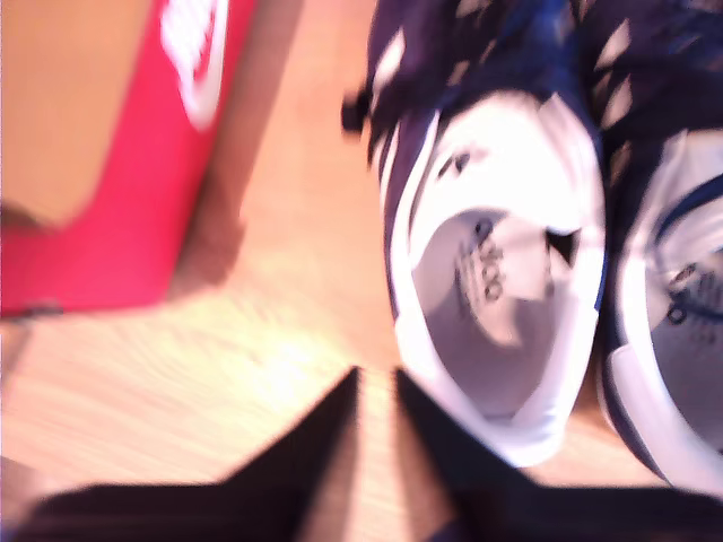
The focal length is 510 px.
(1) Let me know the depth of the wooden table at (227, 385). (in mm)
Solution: I'd estimate 287 millimetres.
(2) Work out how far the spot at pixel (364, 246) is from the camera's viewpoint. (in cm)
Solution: Roughly 27.8 centimetres from the viewpoint.
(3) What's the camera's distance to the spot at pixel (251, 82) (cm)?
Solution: 29.6 centimetres or so.
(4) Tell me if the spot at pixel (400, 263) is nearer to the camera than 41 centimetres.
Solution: Yes.
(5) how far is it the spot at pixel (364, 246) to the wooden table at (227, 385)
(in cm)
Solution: Approximately 10.9 centimetres.
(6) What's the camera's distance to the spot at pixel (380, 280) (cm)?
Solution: It's about 27.5 centimetres away.
